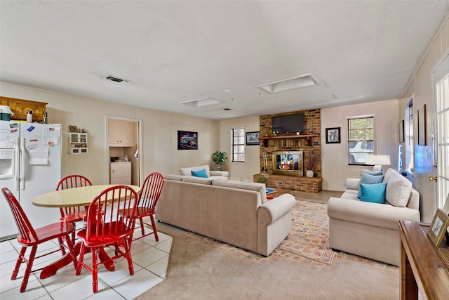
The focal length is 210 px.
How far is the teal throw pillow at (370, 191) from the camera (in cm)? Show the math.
Edges: (358, 193), (385, 193)
True size ≈ 33.6 cm
Size in the image = 385 − 358 = 27 px
Distance from the camera = focal length × true size ÷ size in the image = 210 × 33.6 ÷ 27 = 261.3 cm
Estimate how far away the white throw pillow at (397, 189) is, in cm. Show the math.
Edges: (400, 175), (400, 207)
True size ≈ 34.8 cm
Size in the image = 207 − 175 = 32 px
Distance from the camera = focal length × true size ÷ size in the image = 210 × 34.8 ÷ 32 = 228.4 cm
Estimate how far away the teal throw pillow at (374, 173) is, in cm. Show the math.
Edges: (365, 173), (383, 171)
True size ≈ 33.3 cm
Size in the image = √((383 − 365)² + (173 − 171)²) = 18 px
Distance from the camera = focal length × true size ÷ size in the image = 210 × 33.3 ÷ 18 = 388.5 cm
